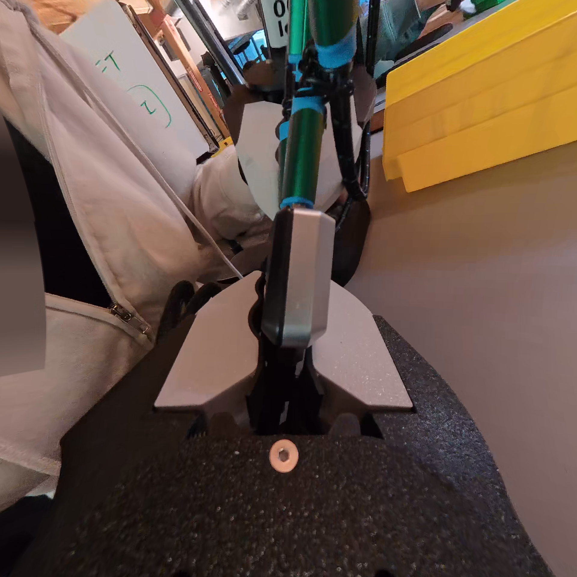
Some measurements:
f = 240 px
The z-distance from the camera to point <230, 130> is 6 in.
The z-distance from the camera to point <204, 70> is 126 in.
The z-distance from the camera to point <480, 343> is 6 in.
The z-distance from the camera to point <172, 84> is 21 in.
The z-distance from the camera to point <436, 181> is 11 in.
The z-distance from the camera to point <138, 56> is 20 in.
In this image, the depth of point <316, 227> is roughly 3 in.
